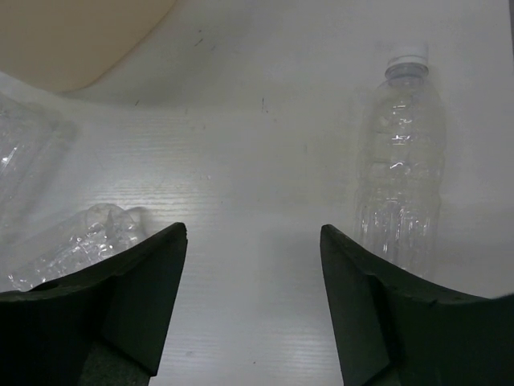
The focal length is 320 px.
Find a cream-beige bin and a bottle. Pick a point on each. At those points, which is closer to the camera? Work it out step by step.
Cream-beige bin: at (59, 44), depth ~ 22.9 cm
Bottle: at (400, 164), depth ~ 28.0 cm
Depths: 22.9 < 28.0
Answer: cream-beige bin
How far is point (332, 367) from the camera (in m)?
0.27
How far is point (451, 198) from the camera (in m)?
0.28
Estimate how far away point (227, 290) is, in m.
0.27
